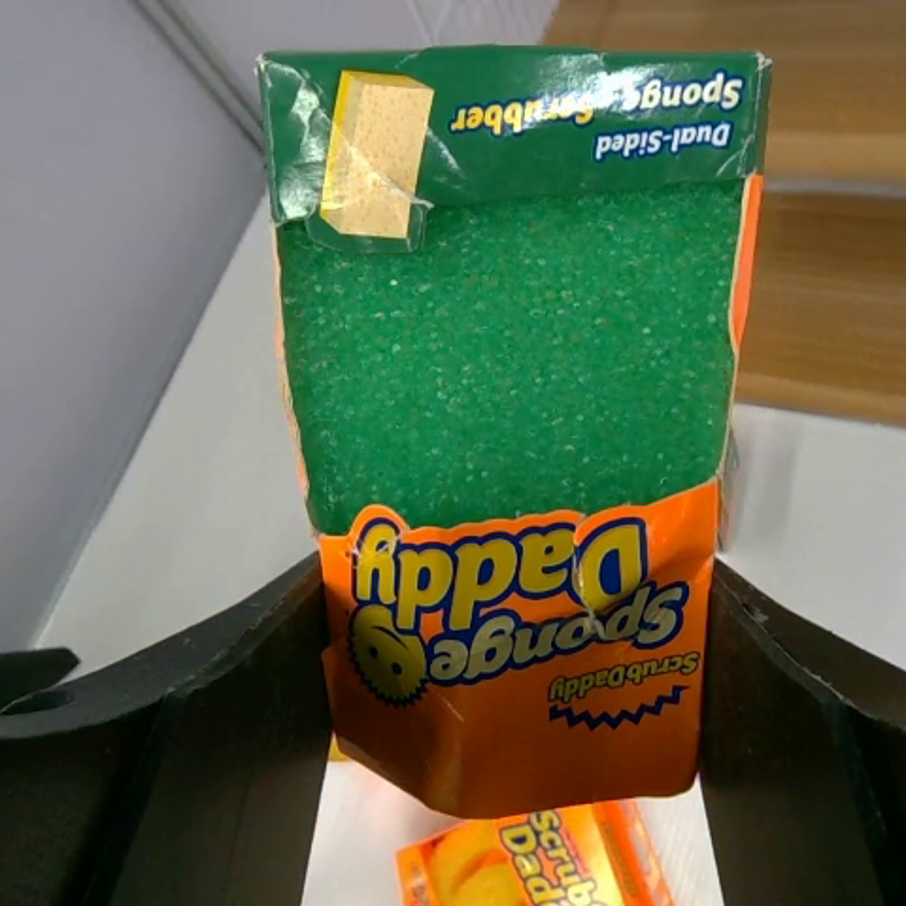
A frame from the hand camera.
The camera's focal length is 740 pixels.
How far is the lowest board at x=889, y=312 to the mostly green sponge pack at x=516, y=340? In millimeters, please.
About 514 millimeters.
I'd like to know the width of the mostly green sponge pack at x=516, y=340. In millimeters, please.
About 64 millimeters.
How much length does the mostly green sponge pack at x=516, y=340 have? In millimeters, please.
About 117 millimeters.
